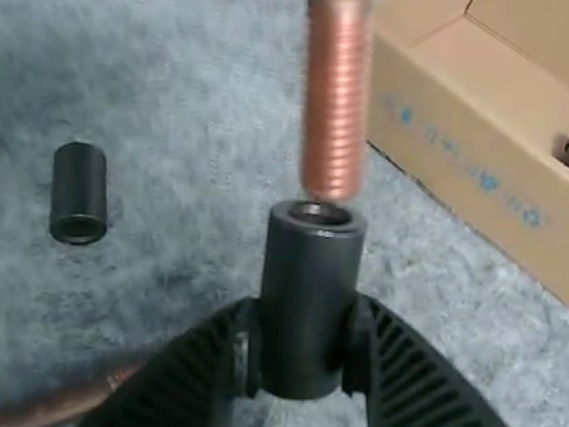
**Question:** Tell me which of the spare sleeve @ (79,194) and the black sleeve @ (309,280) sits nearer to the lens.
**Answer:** The black sleeve.

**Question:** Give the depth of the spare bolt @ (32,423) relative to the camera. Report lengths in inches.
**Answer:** About 6.9 in.

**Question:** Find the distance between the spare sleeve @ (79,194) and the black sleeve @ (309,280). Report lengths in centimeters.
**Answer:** About 12.5 cm.

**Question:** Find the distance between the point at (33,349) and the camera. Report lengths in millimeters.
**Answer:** About 195 mm.

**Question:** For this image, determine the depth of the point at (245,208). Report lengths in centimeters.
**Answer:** About 24.7 cm.

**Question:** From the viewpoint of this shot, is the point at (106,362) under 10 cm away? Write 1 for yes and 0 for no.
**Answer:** 0

